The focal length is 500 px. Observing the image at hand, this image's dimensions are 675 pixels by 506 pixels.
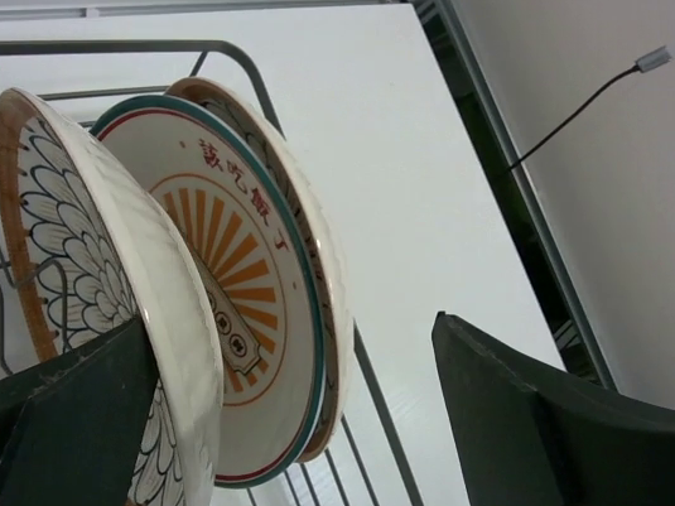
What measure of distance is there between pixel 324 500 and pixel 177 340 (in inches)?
12.27

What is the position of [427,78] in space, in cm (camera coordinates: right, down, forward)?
(10.9, -21.2, 61.0)

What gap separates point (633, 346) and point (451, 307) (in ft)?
1.455

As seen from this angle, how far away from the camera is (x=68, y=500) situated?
0.293ft

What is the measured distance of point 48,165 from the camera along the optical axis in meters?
0.208

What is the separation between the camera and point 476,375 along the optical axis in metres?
0.111

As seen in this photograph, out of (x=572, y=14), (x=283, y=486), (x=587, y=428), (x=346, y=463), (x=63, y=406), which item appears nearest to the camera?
(x=587, y=428)

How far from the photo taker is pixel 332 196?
0.471m

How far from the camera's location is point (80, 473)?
0.307 feet

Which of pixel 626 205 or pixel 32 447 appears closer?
pixel 32 447

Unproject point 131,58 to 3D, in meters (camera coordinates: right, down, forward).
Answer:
(-0.161, -0.152, 0.380)

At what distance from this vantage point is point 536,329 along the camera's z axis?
0.623m

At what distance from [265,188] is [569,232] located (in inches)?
28.93

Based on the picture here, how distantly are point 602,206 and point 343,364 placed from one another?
2.313 ft

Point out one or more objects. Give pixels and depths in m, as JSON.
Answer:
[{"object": "plates", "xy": [226, 300], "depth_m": 0.241}]

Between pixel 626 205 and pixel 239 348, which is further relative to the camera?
pixel 626 205

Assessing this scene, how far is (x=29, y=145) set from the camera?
20.7 centimetres

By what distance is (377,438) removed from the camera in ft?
1.430
